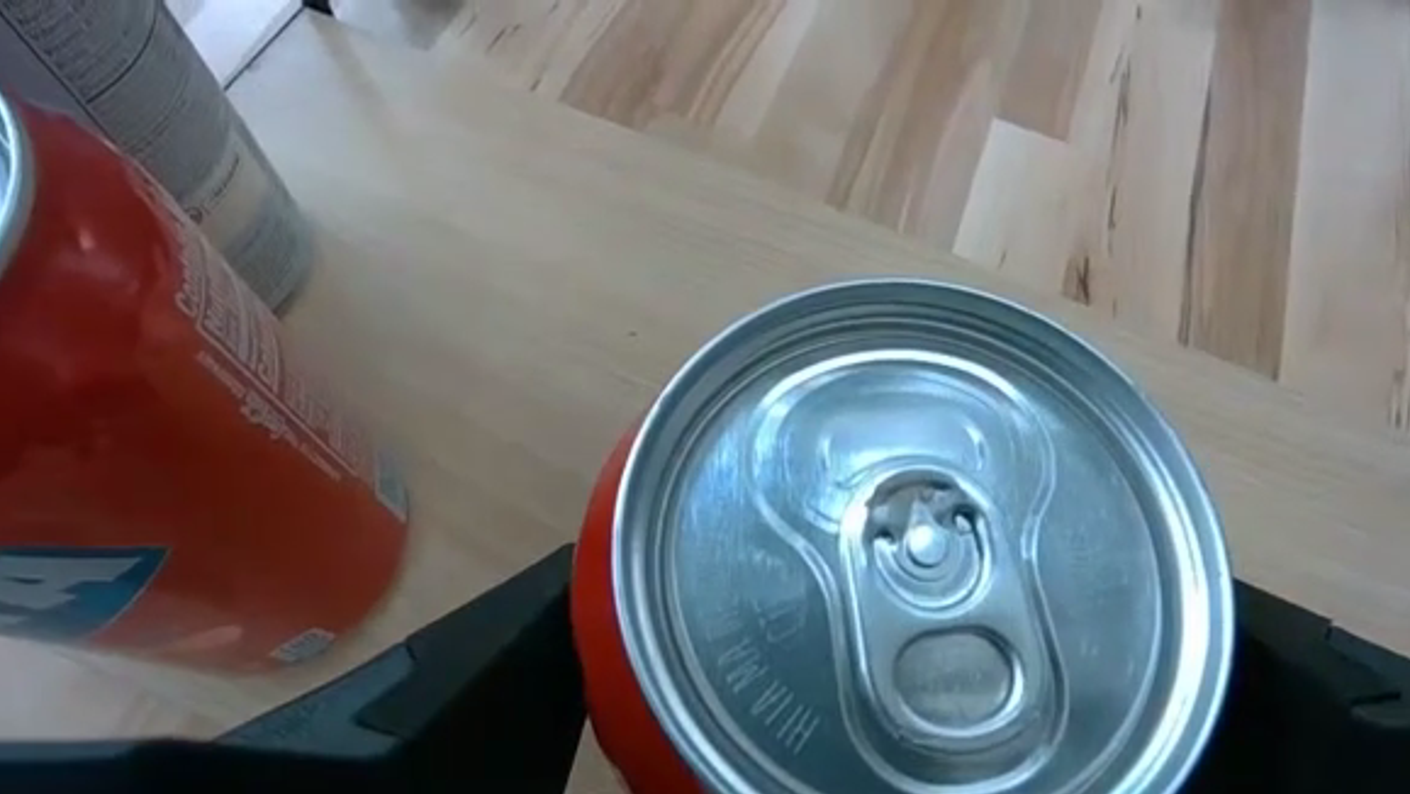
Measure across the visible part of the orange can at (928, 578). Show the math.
Real size ≈ 6.5 cm
Edge pixels: (575, 578), (1231, 578)
Apparent size = 1231 - 575 = 656 px
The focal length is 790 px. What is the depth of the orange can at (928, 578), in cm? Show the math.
Depth = focal length · real size / apparent size = 790 · 6.5 / 656 = 7.8 cm
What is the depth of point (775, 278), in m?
0.24
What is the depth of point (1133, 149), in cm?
33.3
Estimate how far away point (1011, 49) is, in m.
0.35
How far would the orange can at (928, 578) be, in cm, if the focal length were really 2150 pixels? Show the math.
Depth = focal length · real size / apparent size = 2150 · 6.5 / 656 = 21.3 cm
